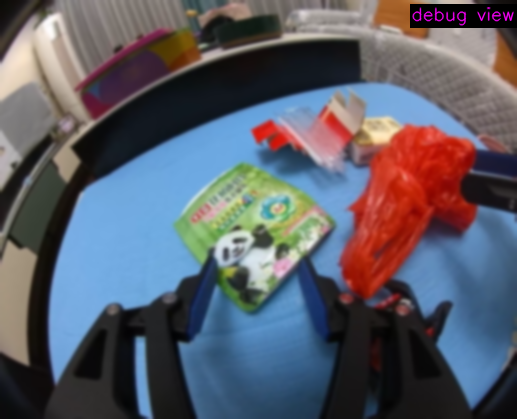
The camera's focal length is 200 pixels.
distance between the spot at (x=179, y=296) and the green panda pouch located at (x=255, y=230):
74 mm
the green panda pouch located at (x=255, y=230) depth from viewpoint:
139 mm
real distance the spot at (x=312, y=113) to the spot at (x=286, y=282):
168 mm
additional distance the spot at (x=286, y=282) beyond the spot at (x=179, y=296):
45 mm
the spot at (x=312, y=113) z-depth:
188 mm
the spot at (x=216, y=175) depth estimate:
202 mm
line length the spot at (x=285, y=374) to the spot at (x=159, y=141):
357 mm
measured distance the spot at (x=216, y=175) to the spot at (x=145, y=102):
196 mm
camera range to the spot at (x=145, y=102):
244 mm
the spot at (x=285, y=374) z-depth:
86 mm
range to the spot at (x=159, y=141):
301 mm
